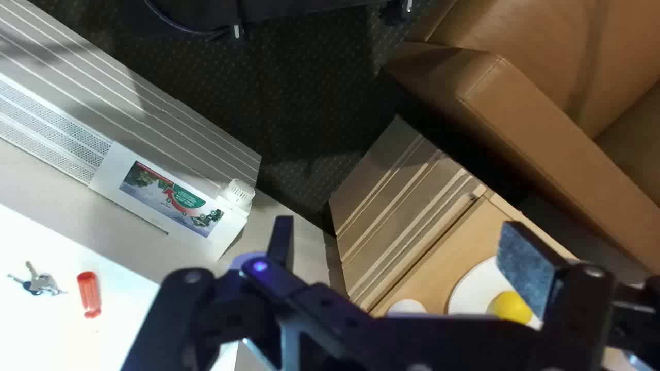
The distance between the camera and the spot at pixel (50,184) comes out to 718 mm.
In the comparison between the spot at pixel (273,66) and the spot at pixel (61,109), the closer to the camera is the spot at pixel (61,109).
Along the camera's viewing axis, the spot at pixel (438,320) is 97 mm out.
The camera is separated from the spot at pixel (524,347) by 86 mm.
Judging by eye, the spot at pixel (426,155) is 970 mm from the camera.
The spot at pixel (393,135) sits 1237 mm from the camera.
